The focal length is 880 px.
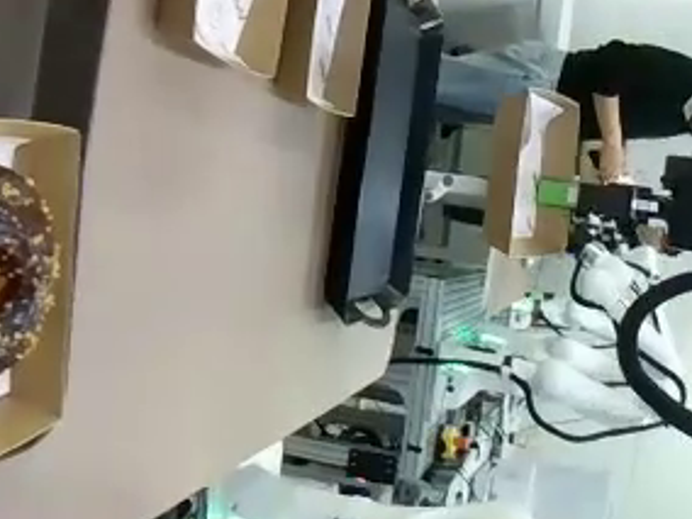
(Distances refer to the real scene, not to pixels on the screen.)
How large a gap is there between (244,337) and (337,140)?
0.248m

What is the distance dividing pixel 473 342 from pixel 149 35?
2377mm

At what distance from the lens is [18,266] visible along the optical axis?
0.364 meters

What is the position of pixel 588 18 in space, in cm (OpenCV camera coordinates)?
(129.2, -131.9, 453.5)

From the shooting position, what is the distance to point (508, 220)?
0.717m

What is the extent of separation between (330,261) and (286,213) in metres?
0.144

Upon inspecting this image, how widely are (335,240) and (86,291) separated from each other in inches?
17.15

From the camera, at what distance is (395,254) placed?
113.2 centimetres

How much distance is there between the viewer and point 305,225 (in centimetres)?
82.4

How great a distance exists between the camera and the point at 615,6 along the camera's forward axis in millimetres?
4441

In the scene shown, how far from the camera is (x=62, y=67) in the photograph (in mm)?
414

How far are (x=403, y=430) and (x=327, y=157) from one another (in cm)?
184.8

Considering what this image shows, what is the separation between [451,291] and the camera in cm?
280.4

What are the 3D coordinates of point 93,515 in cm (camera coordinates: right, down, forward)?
(-15.9, 15.7, 51.9)

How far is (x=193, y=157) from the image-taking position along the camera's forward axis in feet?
1.938

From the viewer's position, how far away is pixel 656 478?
3882 millimetres

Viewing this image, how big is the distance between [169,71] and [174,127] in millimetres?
37

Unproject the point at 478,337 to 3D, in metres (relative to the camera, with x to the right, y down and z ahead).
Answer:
(0.430, 0.253, 2.836)
